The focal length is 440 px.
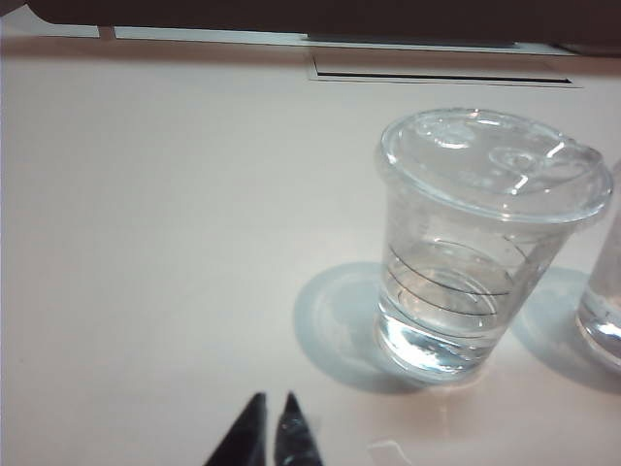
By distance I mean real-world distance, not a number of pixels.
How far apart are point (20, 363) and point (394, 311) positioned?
0.202 m

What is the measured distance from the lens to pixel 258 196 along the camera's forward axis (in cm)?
37.6

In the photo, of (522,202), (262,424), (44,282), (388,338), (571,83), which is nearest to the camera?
(522,202)

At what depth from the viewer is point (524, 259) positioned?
0.176 meters

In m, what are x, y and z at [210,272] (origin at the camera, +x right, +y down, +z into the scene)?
(-0.074, 0.026, 0.300)

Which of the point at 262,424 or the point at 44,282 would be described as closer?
the point at 262,424

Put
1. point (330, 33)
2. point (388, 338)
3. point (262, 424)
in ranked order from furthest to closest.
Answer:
1. point (330, 33)
2. point (388, 338)
3. point (262, 424)

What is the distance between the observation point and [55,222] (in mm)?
332

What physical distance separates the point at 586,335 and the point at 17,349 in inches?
12.85

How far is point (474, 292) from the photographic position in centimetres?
19.5

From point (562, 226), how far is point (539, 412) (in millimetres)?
123

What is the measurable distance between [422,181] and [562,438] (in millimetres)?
156

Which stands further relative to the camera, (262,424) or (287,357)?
(287,357)

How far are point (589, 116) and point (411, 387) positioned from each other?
48.5 centimetres

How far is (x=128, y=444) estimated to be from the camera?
8.19 inches

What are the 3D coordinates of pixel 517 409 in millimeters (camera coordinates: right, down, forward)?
(105, 92, 233)

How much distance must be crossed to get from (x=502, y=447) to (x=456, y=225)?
12.4 centimetres

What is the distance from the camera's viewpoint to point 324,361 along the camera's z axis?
0.817 ft

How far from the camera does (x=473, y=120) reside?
0.209 metres

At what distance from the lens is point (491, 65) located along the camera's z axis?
695 millimetres

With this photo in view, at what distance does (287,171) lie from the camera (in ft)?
1.349

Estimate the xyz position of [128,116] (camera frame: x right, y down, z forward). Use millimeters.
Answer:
(-206, -127, 480)
